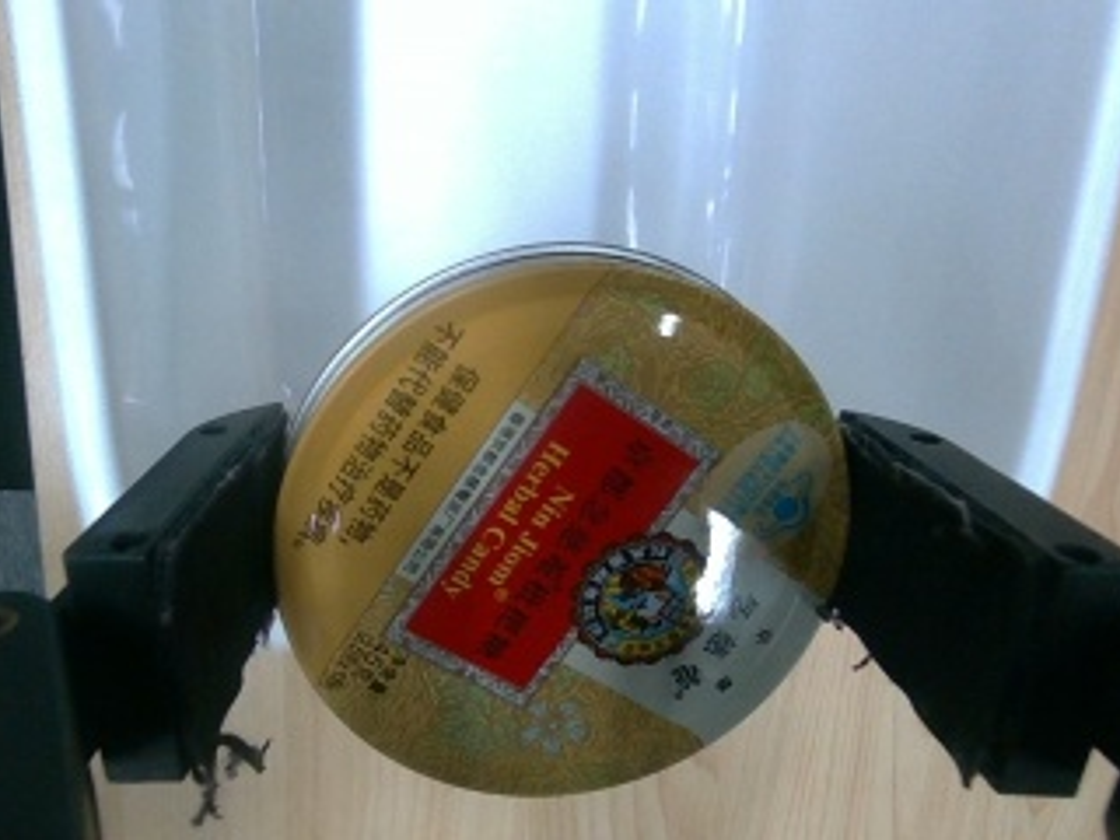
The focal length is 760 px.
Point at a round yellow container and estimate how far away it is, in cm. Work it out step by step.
Location: (565, 498)
Edge pixels: (278, 519), (845, 519)
Span in the image = 845 - 278 = 567 px
Real span: about 6.6 cm
Distance = focal length * real span / span in the image = 760 * 6.6 / 567 = 8.8 cm
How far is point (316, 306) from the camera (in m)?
0.247
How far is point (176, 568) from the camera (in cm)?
6.9
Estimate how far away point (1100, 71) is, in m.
0.260
